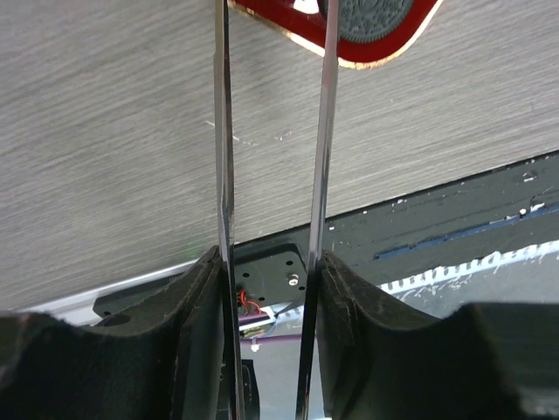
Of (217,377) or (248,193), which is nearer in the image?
(217,377)

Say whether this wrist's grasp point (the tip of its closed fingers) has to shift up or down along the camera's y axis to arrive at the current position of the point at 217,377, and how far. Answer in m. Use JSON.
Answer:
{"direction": "down", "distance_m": 0.034}

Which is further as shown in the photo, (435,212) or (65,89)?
(435,212)

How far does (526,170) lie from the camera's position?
0.863ft

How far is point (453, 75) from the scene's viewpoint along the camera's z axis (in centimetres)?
20.7

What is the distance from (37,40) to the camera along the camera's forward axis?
0.174 meters

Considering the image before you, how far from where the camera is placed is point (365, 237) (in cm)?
29.7

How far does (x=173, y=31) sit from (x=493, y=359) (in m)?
0.196

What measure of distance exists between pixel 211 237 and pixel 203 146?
8.6cm

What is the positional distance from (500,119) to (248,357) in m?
0.359

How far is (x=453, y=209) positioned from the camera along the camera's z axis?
0.932 feet

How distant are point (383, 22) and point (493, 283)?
1.021 ft

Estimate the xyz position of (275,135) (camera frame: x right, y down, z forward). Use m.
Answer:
(-0.003, -0.050, 0.224)

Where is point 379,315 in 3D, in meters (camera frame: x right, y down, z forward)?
(0.021, 0.022, 0.073)

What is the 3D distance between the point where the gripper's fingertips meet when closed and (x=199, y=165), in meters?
0.111

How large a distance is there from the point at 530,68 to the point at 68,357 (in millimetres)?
267

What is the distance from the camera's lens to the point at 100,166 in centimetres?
22.7

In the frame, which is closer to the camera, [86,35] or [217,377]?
[217,377]

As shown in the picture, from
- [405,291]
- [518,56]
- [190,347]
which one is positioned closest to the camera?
[190,347]

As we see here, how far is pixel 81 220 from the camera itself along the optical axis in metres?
0.257

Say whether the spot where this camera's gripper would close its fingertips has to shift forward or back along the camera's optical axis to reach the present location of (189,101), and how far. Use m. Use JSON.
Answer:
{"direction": "forward", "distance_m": 0.054}

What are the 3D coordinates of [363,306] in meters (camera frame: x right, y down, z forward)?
(0.019, 0.022, 0.080)

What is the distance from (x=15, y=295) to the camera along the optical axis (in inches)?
12.15

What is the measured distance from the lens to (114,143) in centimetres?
21.7

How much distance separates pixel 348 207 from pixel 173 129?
0.142 m

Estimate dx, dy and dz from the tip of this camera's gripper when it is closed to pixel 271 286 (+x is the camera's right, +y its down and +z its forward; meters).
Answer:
(-0.005, 0.052, 0.175)

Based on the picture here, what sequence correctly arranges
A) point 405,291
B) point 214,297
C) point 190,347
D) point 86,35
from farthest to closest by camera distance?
point 405,291, point 86,35, point 214,297, point 190,347
